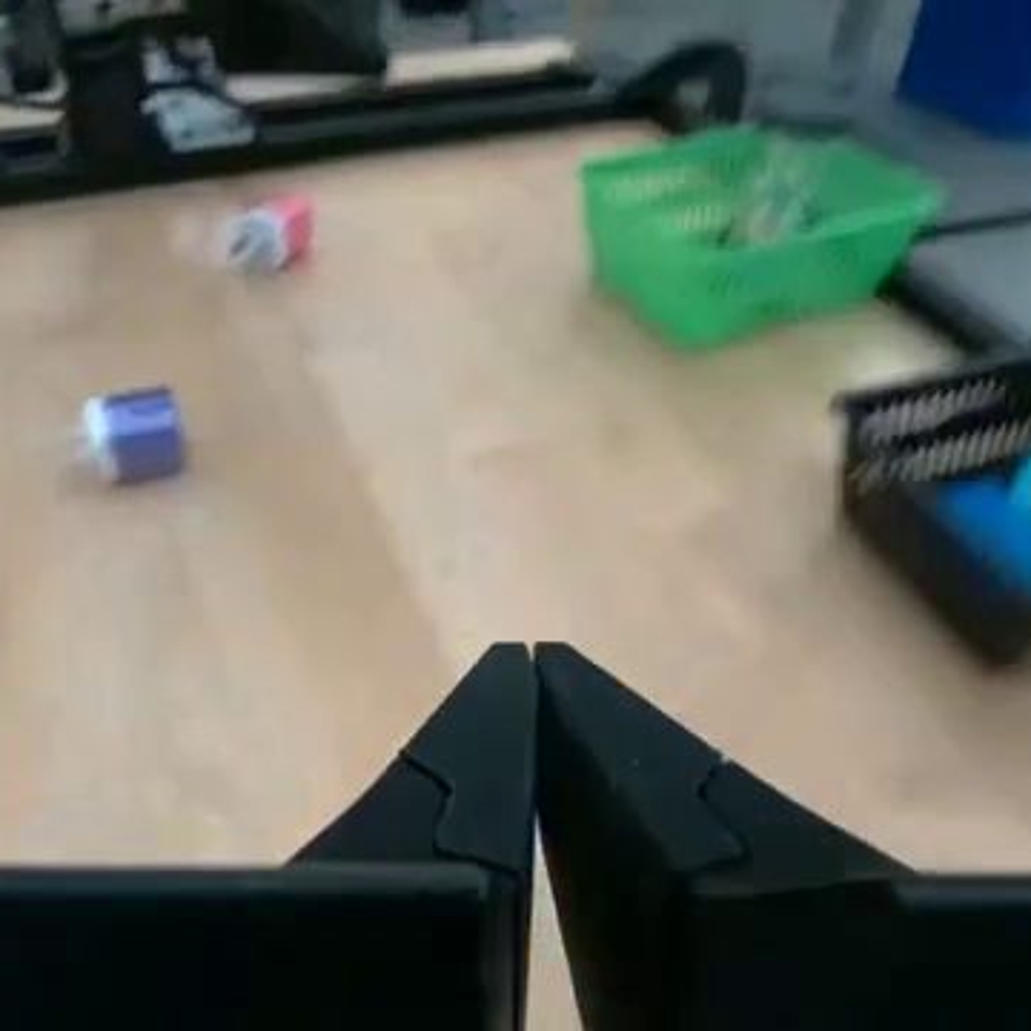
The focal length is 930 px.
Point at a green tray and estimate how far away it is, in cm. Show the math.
Pixel: (748, 201)
Endpoints: (593, 268), (929, 182)
Apparent span = sqrt((929 - 593)^2 + (268 - 182)^2) = 347 px
True span ≈ 17.0 cm
Depth = focal length * true span / apparent span = 930 * 17.0 / 347 = 45.6 cm
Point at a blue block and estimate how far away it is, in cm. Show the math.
Pixel: (130, 419)
Endpoints: (86, 446), (182, 427)
Apparent span = sqrt((182 - 86)^2 + (446 - 427)^2) = 98 px
True span ≈ 3.8 cm
Depth = focal length * true span / apparent span = 930 * 3.8 / 98 = 36.1 cm
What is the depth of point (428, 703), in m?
0.308
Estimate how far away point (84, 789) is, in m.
0.282
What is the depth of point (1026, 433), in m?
0.382
